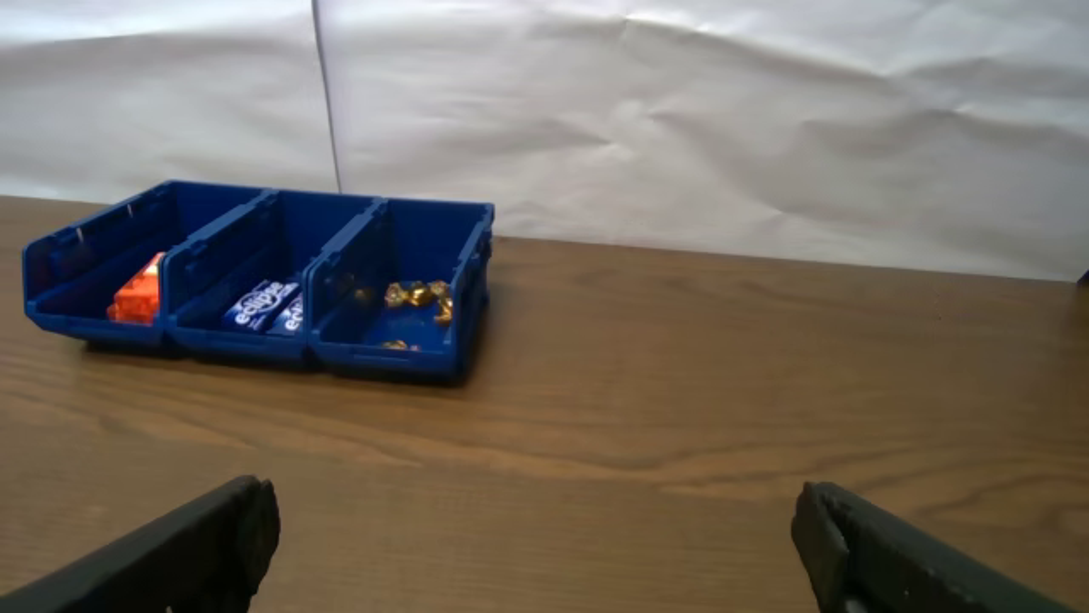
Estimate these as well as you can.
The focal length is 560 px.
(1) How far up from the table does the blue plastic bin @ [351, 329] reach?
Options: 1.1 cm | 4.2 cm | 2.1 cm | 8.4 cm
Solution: 8.4 cm
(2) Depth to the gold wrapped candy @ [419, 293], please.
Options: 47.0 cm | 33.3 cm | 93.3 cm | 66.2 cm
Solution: 47.0 cm
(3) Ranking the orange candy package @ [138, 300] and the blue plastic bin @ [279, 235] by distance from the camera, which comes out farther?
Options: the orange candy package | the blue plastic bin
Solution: the blue plastic bin
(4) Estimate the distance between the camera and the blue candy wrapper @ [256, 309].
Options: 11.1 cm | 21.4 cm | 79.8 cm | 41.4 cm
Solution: 41.4 cm
